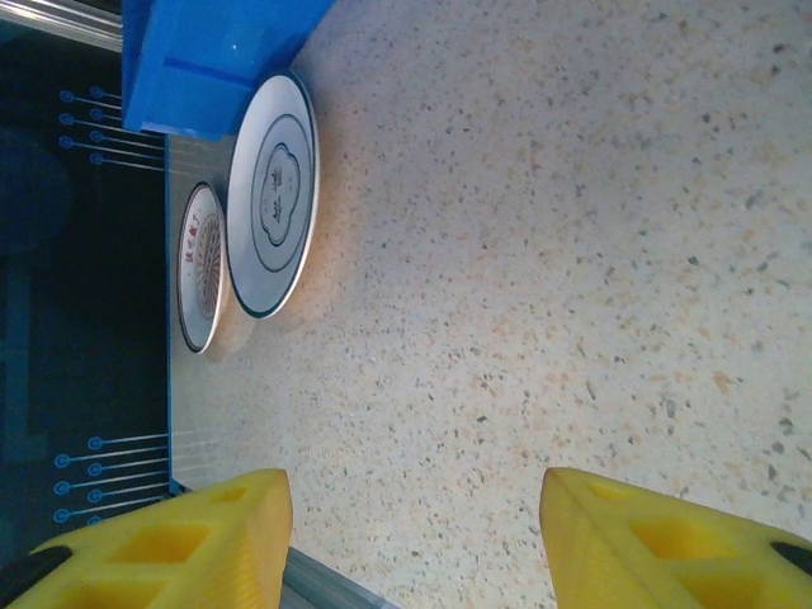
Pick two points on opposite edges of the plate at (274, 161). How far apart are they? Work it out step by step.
True span ≈ 17.3 cm
Opposite edges: (262, 318), (282, 72)
Apparent span = √((282 - 262)² + (318 - 72)²) = 247 px
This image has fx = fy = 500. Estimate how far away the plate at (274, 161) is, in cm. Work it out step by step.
Distance = focal length × true span / apparent span = 500 × 17.3 / 247 = 35.0 cm
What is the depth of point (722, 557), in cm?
6.1
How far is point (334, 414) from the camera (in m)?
0.312
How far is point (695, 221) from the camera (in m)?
0.141
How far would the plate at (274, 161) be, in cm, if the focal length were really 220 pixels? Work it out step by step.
Distance = focal length × true span / apparent span = 220 × 17.3 / 247 = 15.4 cm
